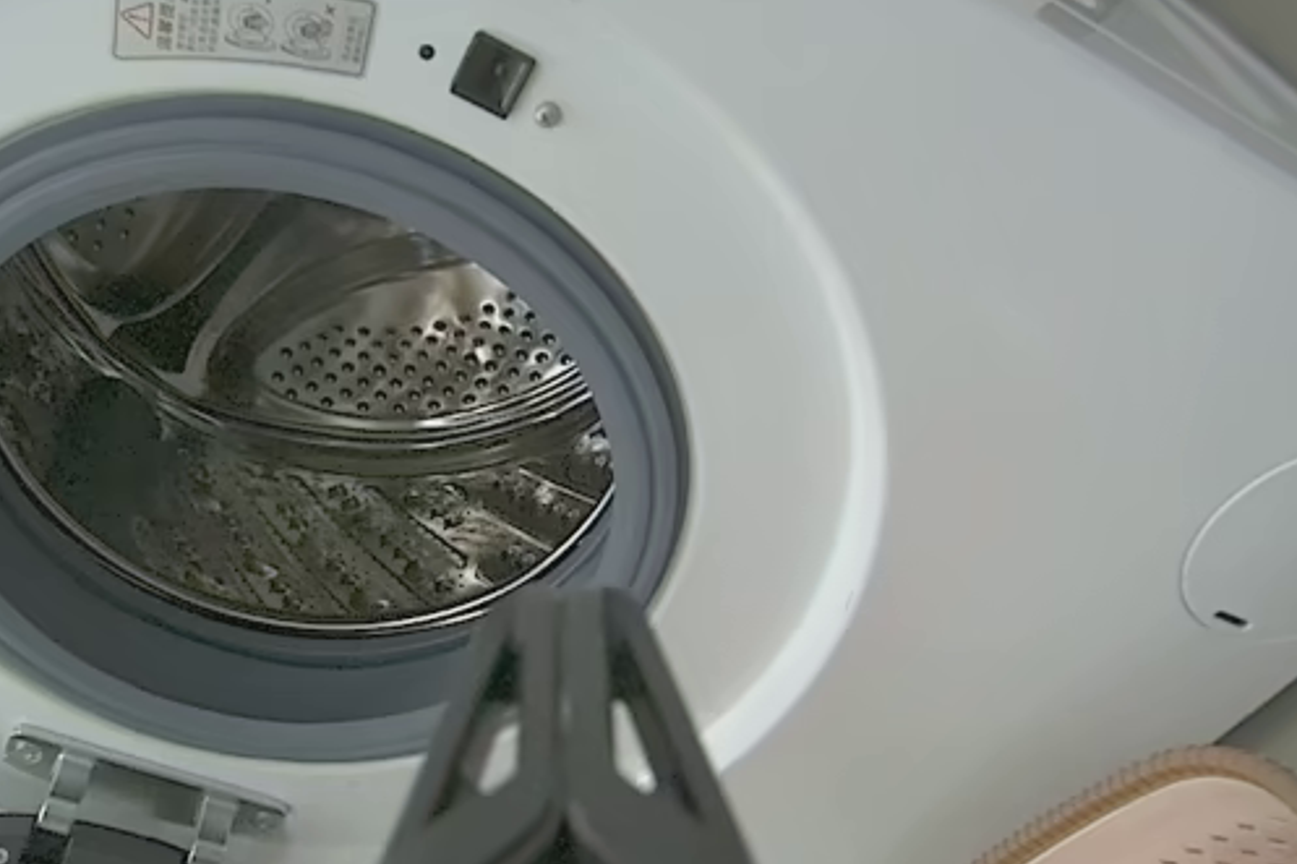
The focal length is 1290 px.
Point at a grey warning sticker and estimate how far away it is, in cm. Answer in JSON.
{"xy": [233, 22], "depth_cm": 40.9}
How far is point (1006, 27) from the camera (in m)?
0.394
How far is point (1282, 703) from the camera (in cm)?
62.7
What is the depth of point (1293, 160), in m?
0.433
